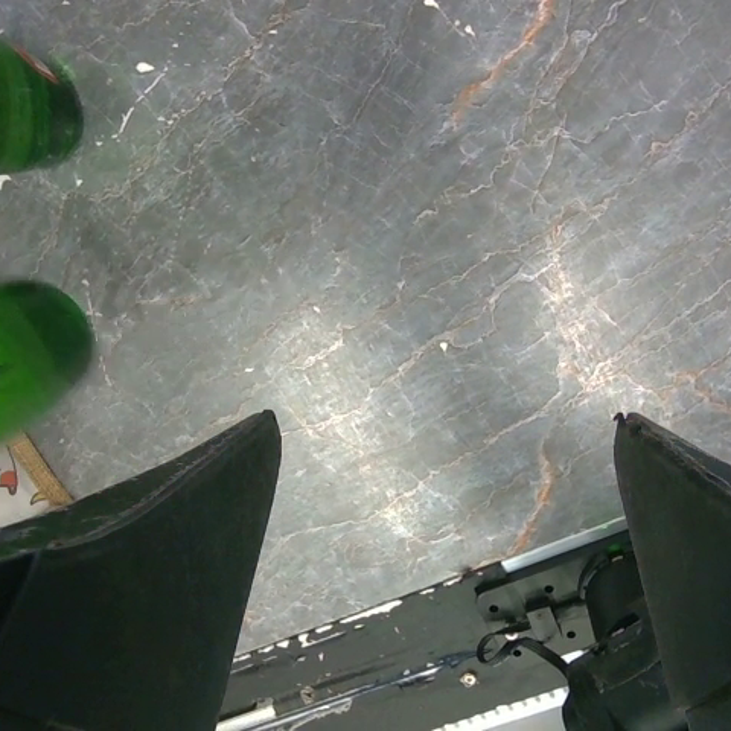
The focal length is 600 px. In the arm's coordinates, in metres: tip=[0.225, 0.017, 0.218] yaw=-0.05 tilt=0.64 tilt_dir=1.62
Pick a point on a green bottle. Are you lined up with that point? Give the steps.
Green bottle: at (23, 113)
Going straight down, the gripper lands at: (471, 307)
Gap right in the picture ≈ -0.217 m
Gap up in the picture ≈ 0.101 m
Picture right, in the arm's axes = (cos(yaw), sin(yaw)) = (cos(-0.05), sin(-0.05)) = (0.999, -0.050)
Picture up, in the arm's axes = (-sin(yaw), cos(yaw)) = (0.050, 0.999)
Move = gap right * picture right + gap up * picture up = -0.217 * (0.999, -0.050) + 0.101 * (0.050, 0.999) = (-0.212, 0.112) m
Goal = tip + move = (0.225, 0.017) + (-0.212, 0.112) = (0.013, 0.129) m
Length of the move = sqrt((-0.212)^2 + 0.112^2) = 0.240 m
Lined up (within 0.02 m)? 0.240 >= 0.02, so no
